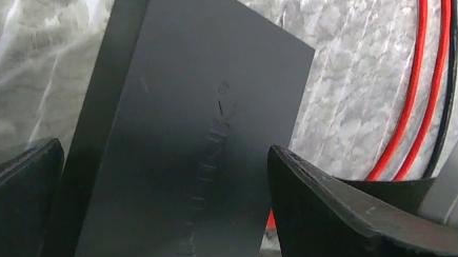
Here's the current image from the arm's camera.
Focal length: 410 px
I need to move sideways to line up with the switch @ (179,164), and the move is 0.007 m to the right.
